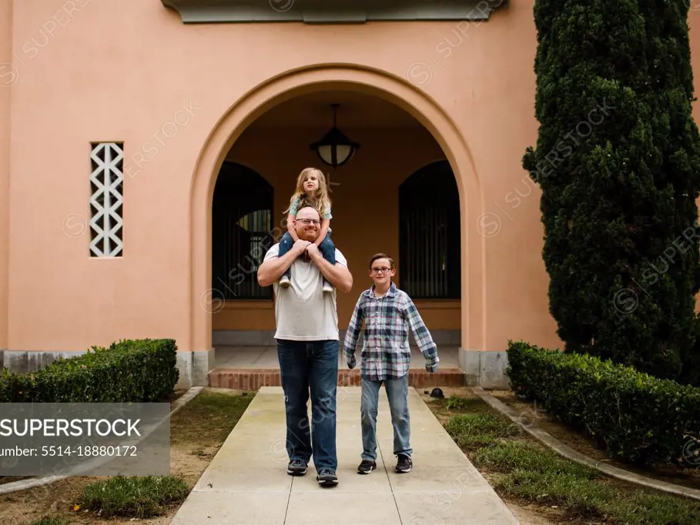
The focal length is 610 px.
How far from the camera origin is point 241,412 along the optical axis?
645 cm

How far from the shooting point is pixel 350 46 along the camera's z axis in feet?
26.0

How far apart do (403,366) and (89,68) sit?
19.9 feet

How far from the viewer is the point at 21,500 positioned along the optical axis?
3.89m

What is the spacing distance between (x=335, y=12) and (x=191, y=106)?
222cm

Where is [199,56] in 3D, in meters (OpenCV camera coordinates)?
(-1.94, -2.66, 7.86)

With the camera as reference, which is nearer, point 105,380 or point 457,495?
point 457,495

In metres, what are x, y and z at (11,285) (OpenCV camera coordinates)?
(-4.35, 0.29, 7.79)

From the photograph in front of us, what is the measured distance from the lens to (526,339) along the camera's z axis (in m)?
7.82

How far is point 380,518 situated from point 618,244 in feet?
13.1

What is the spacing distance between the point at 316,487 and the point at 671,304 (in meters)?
4.18

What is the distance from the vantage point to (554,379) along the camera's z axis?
5888 millimetres

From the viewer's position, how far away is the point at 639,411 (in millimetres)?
4461

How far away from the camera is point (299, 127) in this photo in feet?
35.9

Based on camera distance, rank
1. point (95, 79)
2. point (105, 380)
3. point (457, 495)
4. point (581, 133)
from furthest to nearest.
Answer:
point (95, 79) > point (581, 133) > point (105, 380) > point (457, 495)

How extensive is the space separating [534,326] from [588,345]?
120cm

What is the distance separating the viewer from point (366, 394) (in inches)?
172

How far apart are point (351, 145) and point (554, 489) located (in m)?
6.42

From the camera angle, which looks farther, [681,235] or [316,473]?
[681,235]

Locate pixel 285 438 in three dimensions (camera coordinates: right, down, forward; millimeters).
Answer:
(-572, 1553, 5393)

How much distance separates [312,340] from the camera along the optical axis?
3.98m

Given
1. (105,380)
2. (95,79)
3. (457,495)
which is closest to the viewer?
(457,495)

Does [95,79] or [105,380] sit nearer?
[105,380]
